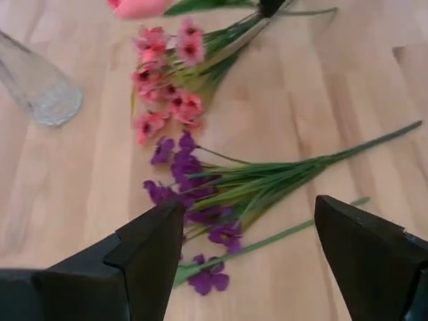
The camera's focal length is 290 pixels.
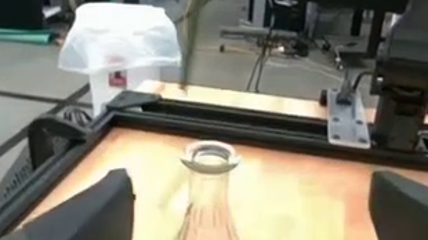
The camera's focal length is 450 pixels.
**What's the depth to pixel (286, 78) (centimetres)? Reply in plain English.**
Its depth is about 324.3 centimetres.

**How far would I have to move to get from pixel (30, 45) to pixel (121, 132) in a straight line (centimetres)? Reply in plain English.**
About 352.6 centimetres.

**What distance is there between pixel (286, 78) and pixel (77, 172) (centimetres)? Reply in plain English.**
Looks like 285.1 centimetres.

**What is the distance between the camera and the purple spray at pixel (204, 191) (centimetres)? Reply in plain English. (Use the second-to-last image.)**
I'd say 28.1 centimetres.

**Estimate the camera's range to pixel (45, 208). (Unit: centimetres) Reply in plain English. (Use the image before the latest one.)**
Somewhere near 32.0 centimetres.

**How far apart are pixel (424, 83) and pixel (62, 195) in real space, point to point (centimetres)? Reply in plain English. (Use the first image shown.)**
Roughly 43.6 centimetres.

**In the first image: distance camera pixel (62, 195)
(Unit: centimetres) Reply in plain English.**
Approximately 32.4 centimetres.

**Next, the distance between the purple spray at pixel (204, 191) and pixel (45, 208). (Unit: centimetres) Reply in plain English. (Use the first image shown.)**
About 18.1 centimetres apart.

